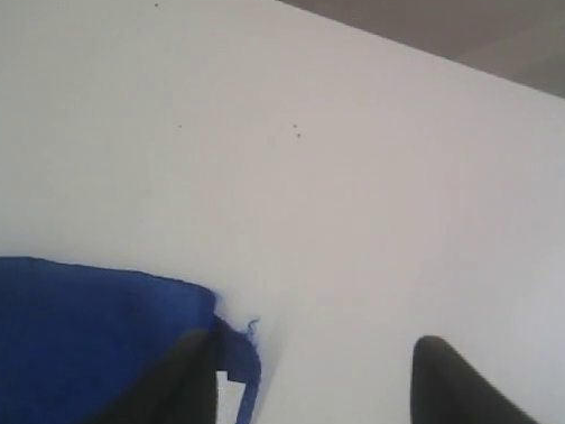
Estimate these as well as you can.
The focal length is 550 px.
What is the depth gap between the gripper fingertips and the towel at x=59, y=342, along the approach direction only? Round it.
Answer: 10 centimeters or so.
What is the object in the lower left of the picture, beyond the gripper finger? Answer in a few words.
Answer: A piece of blue cloth
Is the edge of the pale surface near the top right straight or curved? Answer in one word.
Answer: Straight
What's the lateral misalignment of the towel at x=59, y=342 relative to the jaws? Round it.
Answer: 10 centimeters left.
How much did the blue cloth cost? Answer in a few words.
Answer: Can't tell from the photo
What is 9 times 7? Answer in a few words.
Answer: It is 63
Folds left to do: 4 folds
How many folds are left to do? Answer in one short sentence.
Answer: There are 4 folds left to do.
